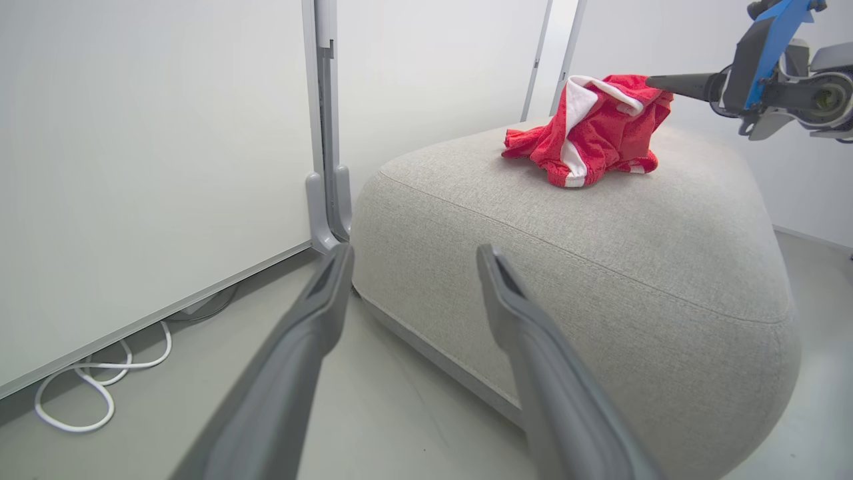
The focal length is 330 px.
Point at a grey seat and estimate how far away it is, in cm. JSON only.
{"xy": [644, 255], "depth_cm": 31.6}
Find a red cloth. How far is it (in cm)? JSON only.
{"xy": [594, 139], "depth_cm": 39.0}
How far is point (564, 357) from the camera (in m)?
0.063
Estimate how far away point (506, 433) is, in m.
0.500
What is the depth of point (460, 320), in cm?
42.6
